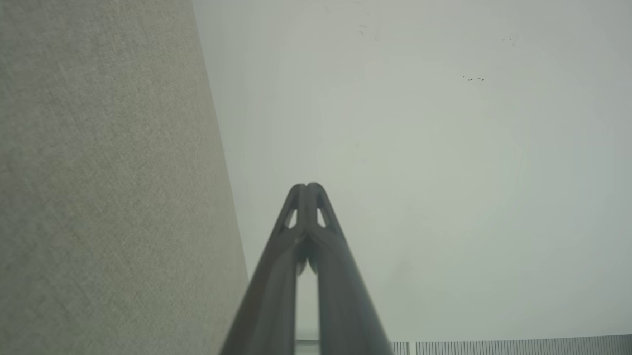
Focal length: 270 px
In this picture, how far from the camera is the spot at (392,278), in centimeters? 77.6
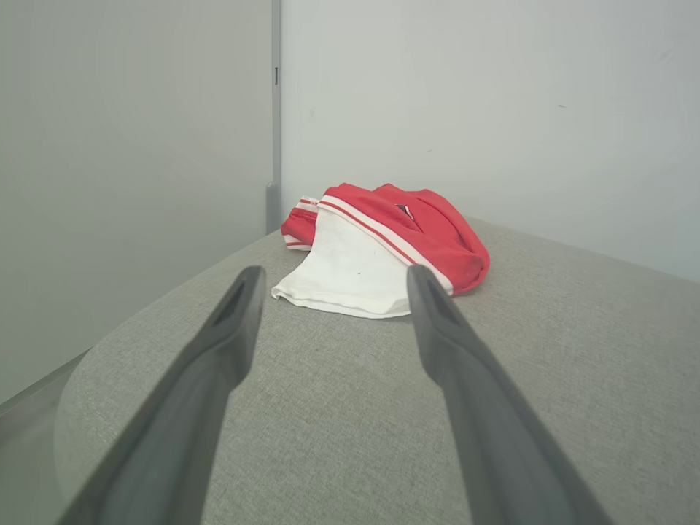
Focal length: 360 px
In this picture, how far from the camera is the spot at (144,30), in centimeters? 53.5
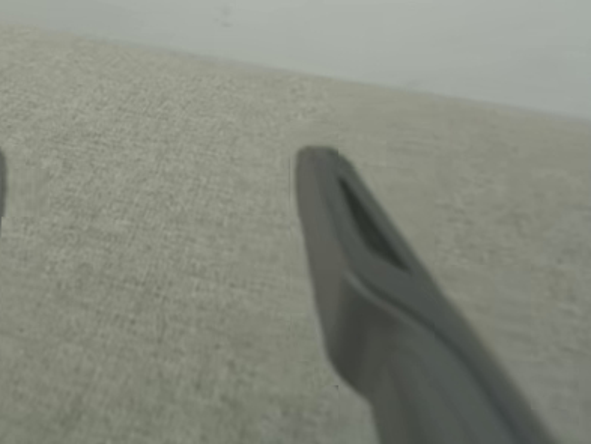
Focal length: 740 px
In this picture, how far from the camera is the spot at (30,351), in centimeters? 15.9
